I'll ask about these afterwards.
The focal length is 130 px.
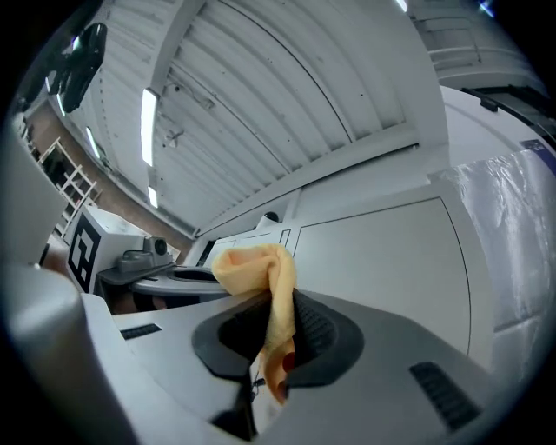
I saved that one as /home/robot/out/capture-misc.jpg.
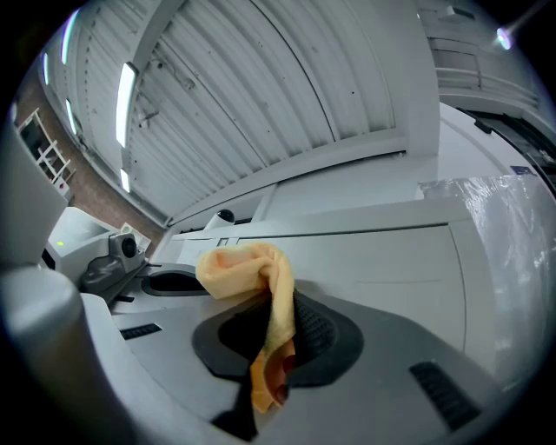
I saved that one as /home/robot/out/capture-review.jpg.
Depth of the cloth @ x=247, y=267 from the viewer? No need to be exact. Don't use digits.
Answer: Ten centimetres
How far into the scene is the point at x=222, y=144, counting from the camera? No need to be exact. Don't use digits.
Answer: One hundred twenty-four centimetres
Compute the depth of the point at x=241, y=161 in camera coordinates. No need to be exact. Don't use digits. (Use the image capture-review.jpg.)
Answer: One hundred thirty-nine centimetres
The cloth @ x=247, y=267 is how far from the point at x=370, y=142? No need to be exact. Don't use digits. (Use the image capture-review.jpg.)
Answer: One hundred nine centimetres
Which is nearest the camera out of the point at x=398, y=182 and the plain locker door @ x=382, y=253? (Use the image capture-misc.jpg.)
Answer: The plain locker door @ x=382, y=253
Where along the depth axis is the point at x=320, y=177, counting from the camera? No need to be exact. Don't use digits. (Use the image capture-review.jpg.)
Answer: Ninety-nine centimetres
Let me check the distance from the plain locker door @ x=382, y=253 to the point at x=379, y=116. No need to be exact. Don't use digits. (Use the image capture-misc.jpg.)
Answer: One hundred twenty-three centimetres
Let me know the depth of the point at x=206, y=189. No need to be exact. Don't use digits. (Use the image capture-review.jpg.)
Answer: Two hundred one centimetres
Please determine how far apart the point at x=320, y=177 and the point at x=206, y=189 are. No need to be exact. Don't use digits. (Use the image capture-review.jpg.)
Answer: One hundred eighty-six centimetres
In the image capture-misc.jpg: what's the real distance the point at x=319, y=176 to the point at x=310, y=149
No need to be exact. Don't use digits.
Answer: Twenty-nine centimetres
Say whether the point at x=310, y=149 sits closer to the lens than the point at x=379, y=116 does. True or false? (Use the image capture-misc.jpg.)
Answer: False
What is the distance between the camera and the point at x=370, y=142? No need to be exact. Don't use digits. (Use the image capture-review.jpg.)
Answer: Seventy-three centimetres
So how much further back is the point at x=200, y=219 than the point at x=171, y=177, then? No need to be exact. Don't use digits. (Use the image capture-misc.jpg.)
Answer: One hundred forty-two centimetres
